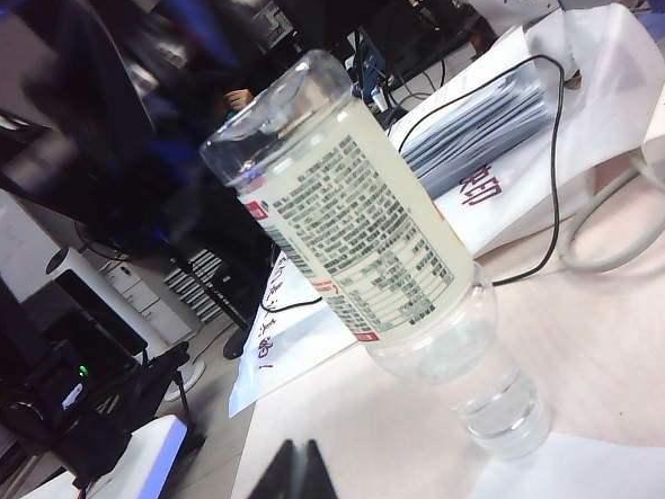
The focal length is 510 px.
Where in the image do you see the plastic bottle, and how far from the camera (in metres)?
[363,249], 0.176 metres

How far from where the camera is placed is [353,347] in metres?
0.434

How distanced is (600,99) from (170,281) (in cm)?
345.8

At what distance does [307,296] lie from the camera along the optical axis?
1.749ft

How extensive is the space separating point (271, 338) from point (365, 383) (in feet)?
0.582

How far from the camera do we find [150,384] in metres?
2.301

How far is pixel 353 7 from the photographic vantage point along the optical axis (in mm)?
916

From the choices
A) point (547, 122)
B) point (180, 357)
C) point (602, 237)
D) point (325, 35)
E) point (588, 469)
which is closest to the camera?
point (588, 469)

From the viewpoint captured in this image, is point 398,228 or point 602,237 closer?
point 398,228

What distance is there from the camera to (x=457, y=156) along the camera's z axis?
0.476 metres

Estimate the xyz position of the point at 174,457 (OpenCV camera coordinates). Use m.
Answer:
(-0.165, 0.217, 0.543)

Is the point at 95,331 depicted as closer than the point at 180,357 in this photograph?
No

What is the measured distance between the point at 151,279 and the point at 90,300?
60.4 centimetres

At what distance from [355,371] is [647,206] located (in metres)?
0.235

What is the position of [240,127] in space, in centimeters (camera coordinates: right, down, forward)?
(-2.9, -3.9, 16.3)

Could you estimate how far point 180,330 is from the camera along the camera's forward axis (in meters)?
3.523

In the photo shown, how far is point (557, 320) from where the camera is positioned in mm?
302

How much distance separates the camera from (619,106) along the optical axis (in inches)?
14.11
